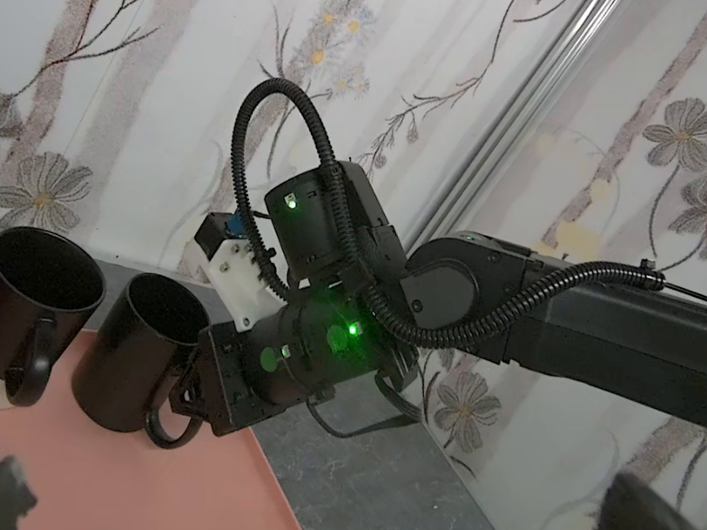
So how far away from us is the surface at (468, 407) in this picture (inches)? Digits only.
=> 37.0
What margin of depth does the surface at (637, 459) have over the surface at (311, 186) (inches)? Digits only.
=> 16.3
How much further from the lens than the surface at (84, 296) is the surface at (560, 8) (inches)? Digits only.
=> 17.4
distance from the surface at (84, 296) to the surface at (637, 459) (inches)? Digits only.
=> 26.6
